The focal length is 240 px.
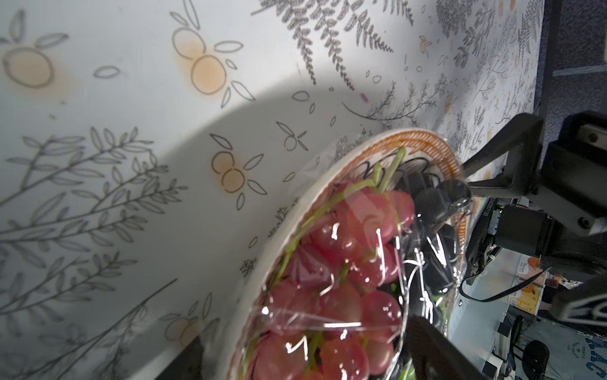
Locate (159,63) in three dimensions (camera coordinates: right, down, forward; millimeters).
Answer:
(-45, -37, 79)

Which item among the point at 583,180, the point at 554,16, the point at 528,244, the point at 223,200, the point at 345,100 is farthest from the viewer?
the point at 554,16

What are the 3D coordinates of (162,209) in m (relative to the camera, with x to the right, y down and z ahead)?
(-0.049, 0.006, 0.086)

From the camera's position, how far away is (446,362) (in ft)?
0.222

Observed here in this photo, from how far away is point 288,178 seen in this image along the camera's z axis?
0.381ft

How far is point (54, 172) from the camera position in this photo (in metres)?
0.069

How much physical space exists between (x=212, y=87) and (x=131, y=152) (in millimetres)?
34

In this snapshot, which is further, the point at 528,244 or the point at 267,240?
the point at 528,244

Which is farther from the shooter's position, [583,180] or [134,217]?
[583,180]

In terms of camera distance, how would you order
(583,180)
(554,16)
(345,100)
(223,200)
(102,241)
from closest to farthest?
(102,241), (223,200), (345,100), (583,180), (554,16)

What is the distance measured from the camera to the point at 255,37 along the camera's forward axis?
95 millimetres

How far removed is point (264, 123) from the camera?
0.104 metres

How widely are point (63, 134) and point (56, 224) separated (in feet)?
0.078

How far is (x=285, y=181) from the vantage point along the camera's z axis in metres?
0.115

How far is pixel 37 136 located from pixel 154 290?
54mm

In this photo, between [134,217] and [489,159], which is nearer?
[134,217]

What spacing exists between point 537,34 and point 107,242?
1.915 feet

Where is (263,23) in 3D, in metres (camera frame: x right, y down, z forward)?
(-0.016, -0.062, 0.096)

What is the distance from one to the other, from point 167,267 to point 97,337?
27mm

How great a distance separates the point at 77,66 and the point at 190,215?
0.165 ft

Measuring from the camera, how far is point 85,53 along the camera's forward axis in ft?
0.225

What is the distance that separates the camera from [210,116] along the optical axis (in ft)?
0.297

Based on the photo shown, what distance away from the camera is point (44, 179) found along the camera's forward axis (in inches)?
2.67
